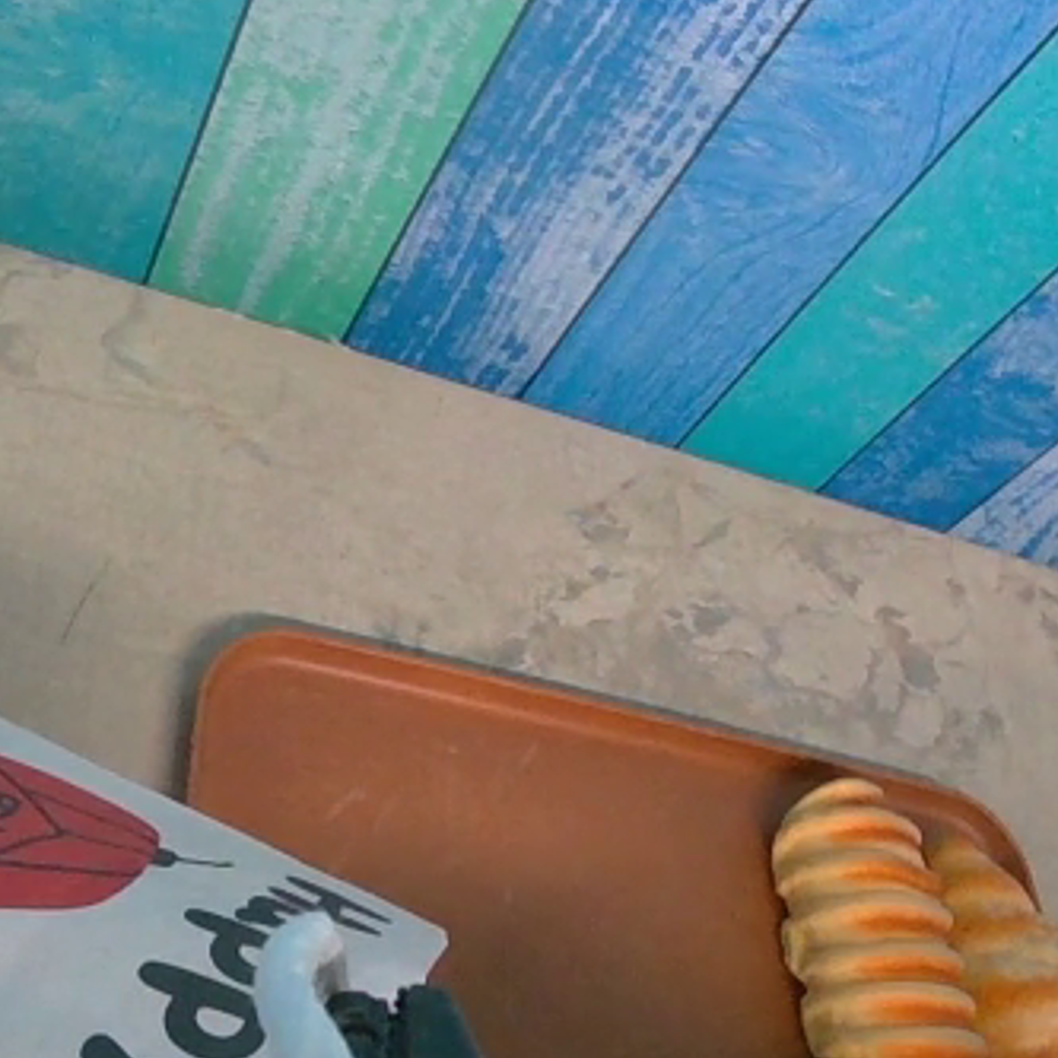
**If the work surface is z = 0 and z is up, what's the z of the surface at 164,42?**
9.3 cm.

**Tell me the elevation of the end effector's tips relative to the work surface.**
27.7 cm.

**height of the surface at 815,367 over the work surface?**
5.4 cm.

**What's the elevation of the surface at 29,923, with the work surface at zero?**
18.9 cm.

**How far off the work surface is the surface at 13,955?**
19.1 cm.

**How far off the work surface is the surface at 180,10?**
10.7 cm.

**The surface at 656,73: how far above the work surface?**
15.3 cm.

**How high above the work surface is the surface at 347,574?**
0.0 cm.

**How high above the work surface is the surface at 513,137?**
10.7 cm.

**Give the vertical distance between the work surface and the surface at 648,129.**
13.1 cm.

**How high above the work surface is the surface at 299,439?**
0.0 cm.

